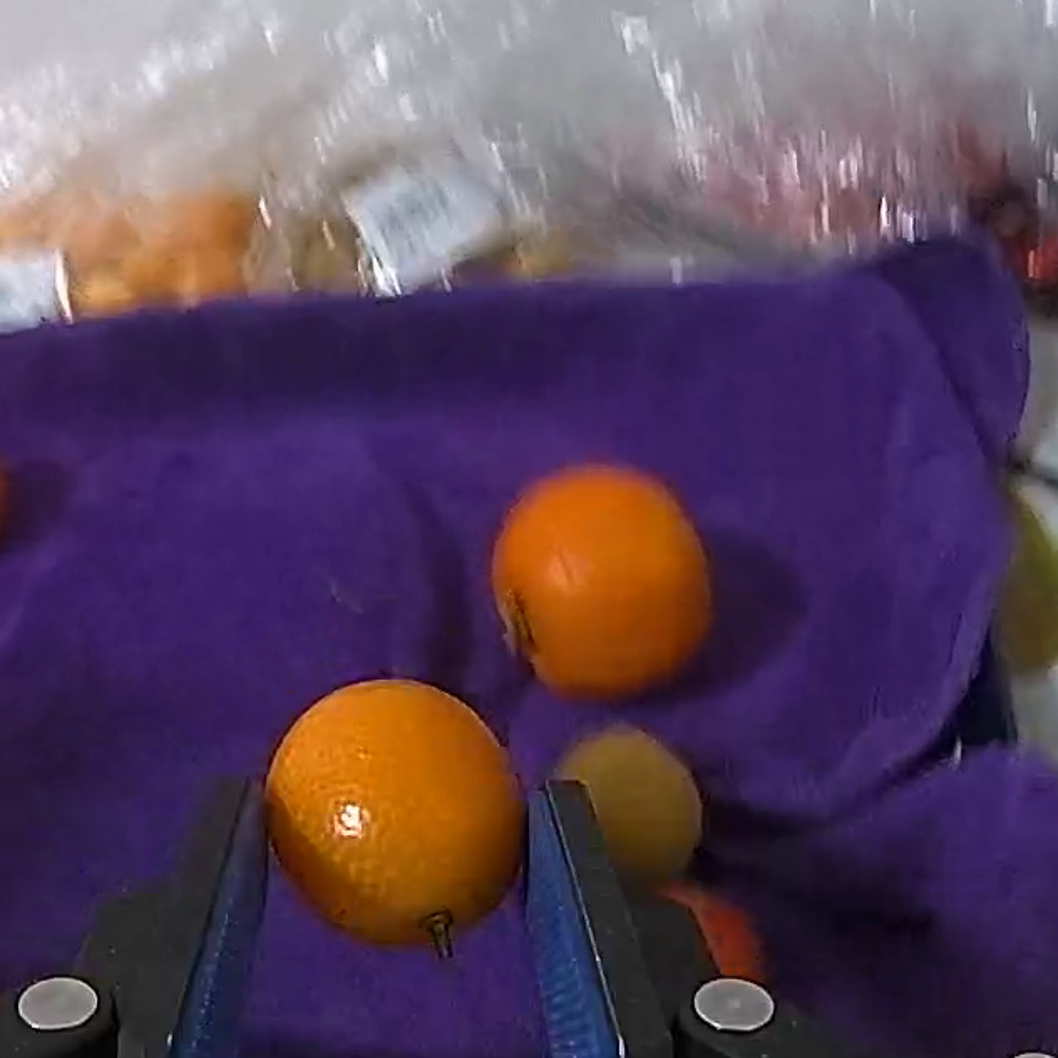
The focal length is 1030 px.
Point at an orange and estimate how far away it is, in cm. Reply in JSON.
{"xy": [389, 794], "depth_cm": 11.2}
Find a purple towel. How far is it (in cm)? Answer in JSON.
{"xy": [258, 499], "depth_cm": 26.5}
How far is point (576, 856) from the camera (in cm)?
10.1
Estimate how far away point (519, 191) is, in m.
0.289
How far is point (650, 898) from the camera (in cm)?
9.5
